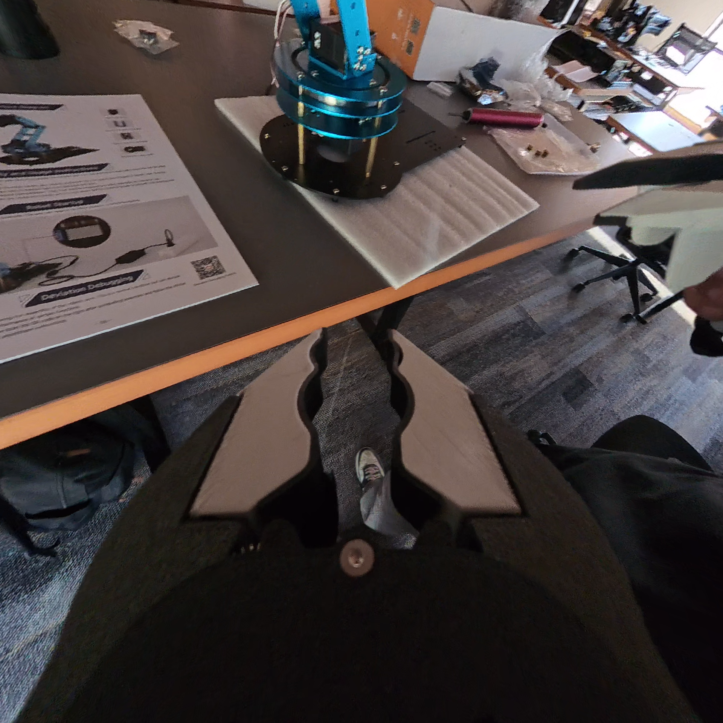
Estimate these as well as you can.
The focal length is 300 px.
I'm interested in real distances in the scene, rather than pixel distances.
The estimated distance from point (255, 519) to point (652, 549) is 321 mm.
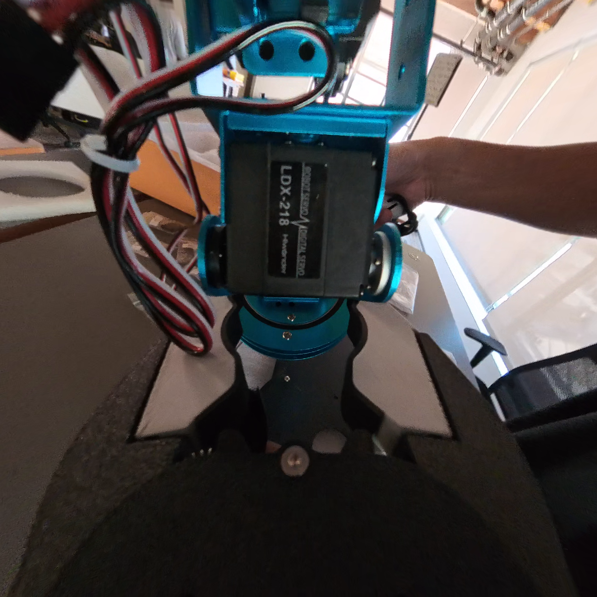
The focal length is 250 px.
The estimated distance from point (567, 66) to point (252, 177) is 5024 mm.
